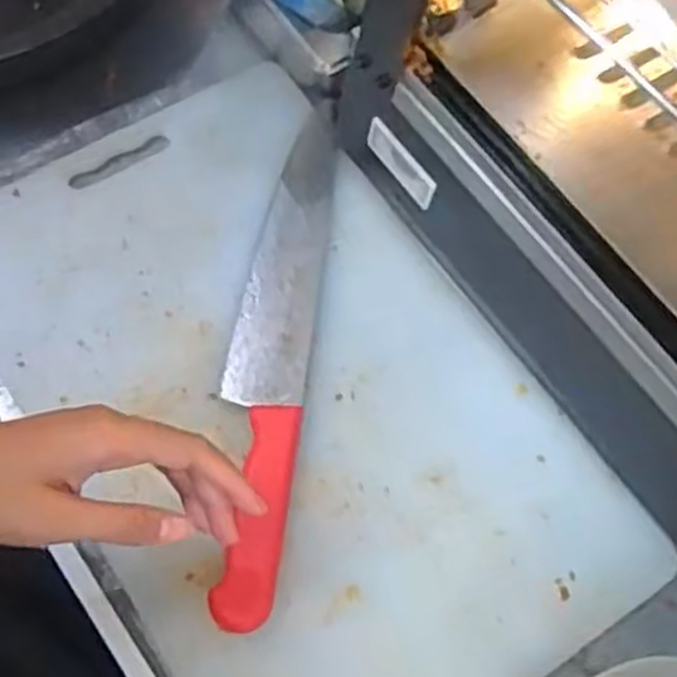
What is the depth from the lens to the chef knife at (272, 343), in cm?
56.5
